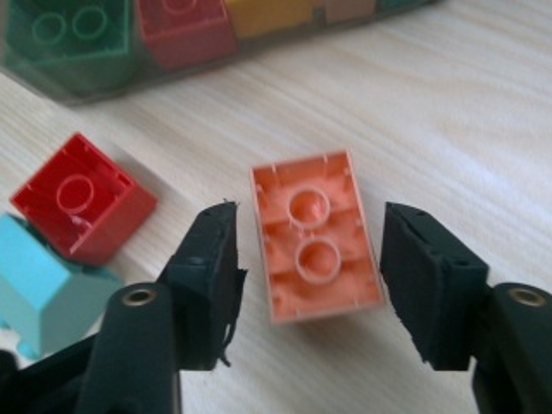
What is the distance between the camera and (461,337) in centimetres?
7.1

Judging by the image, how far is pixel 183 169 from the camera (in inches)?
5.77

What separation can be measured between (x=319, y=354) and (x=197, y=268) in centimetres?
6.9

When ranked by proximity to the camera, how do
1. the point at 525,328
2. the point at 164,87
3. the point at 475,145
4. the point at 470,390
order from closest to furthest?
the point at 525,328 → the point at 470,390 → the point at 475,145 → the point at 164,87

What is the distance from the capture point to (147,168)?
0.148 meters

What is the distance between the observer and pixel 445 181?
0.439 ft

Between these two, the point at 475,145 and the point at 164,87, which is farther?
the point at 164,87

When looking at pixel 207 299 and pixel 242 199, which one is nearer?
pixel 207 299

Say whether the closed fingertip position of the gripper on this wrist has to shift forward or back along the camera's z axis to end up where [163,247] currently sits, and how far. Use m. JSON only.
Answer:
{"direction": "forward", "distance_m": 0.026}

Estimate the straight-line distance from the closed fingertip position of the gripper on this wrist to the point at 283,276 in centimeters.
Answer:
1.6

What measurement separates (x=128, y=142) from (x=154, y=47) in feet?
0.128

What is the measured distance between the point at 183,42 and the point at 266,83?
0.036 m

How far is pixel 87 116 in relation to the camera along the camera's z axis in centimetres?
15.8

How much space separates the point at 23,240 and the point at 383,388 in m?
0.118

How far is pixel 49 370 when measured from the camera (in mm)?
59

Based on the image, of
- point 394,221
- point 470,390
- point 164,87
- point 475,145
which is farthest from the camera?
point 164,87

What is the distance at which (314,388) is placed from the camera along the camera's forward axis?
0.118m

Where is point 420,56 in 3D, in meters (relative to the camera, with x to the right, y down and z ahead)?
(0.058, -0.061, 0.150)

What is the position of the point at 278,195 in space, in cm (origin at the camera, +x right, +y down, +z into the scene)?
(0.1, -0.3, 10.8)

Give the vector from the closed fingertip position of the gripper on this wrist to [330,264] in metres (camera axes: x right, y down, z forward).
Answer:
(0.007, 0.011, 0.003)

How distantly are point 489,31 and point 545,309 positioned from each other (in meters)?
0.133

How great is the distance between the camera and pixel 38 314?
10.5 cm

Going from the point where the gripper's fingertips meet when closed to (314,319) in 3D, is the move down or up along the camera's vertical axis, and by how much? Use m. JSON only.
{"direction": "down", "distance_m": 0.031}

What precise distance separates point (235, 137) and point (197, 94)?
2.7 centimetres

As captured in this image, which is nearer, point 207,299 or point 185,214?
point 207,299

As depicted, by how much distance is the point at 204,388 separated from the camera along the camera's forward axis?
0.122 metres

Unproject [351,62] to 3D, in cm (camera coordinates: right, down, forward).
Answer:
(3.1, -5.9, 15.3)
